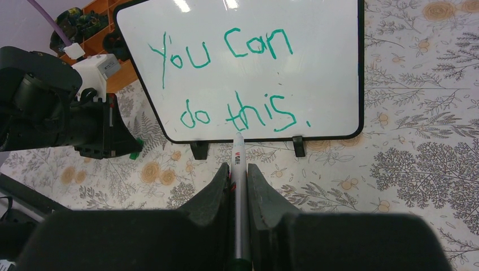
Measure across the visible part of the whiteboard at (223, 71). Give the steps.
Actual span: about 29.4 cm
Endpoints: (136, 71), (361, 71)
Span in the image = 361 - 136 = 225 px
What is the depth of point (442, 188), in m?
0.273
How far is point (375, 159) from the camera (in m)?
0.310
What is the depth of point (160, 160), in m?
0.433
